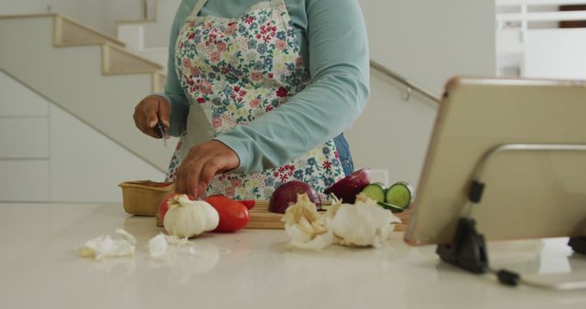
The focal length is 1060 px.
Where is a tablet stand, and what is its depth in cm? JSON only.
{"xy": [467, 231], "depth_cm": 94.4}
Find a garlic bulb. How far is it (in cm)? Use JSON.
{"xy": [360, 222], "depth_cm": 105.3}
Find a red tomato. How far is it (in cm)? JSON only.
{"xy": [229, 213], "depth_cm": 119.4}
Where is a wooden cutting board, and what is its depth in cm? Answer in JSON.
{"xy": [276, 218], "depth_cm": 125.2}
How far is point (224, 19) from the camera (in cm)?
160.3
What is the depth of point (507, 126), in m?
0.920
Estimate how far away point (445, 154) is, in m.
0.914
